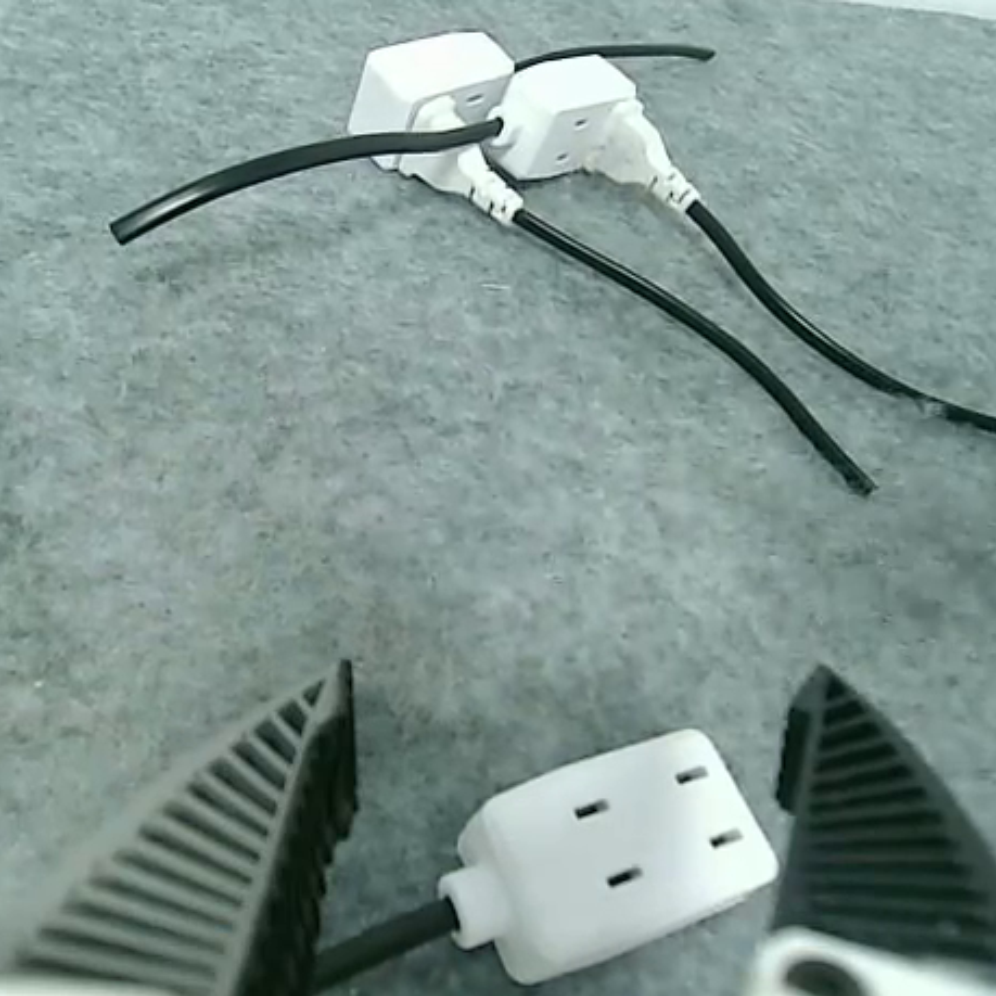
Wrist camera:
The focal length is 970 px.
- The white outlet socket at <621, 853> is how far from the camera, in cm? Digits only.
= 16.6
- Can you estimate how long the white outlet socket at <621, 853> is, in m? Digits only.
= 0.056
